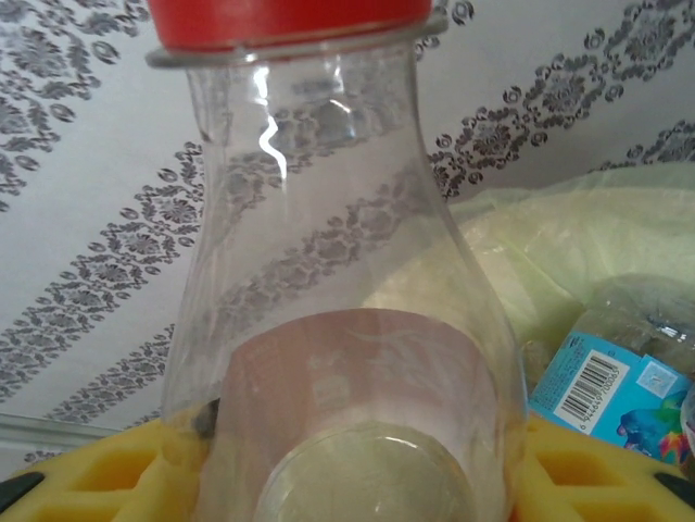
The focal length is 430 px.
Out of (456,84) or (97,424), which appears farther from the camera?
(97,424)

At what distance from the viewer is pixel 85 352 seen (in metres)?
0.55

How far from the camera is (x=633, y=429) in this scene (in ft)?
0.62

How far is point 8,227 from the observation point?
1.205 ft

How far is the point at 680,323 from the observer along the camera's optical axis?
20.5 centimetres

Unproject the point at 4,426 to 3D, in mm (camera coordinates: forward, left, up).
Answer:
(666, 540, -254)

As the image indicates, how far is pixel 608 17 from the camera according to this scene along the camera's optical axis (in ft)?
0.91

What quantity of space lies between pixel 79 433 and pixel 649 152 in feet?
2.98

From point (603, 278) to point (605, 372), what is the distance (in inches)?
2.02

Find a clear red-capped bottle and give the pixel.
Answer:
(337, 272)

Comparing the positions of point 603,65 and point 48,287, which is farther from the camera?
point 48,287

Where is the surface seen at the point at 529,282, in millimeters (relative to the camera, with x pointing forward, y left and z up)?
(241, -103, -9)

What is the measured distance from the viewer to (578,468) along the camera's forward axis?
0.07m

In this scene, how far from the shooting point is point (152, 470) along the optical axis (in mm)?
71

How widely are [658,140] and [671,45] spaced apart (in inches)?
3.64

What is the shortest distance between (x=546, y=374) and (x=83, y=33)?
33.2cm

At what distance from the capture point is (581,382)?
206 mm
